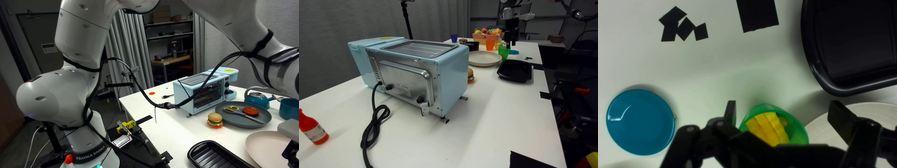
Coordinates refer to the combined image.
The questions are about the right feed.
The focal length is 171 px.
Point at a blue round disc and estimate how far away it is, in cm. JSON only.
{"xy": [641, 122], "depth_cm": 24.8}
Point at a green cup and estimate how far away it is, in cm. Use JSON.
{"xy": [796, 126], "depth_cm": 20.0}
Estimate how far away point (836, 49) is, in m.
0.24
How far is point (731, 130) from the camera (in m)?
0.11
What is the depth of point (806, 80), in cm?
24.5
